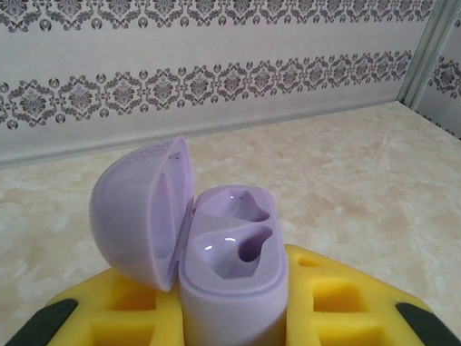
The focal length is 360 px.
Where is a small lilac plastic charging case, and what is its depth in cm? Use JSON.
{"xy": [224, 243], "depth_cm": 7.5}
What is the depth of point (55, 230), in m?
0.396
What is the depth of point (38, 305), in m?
0.325
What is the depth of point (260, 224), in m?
0.080
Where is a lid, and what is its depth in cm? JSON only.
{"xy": [142, 200], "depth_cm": 5.9}
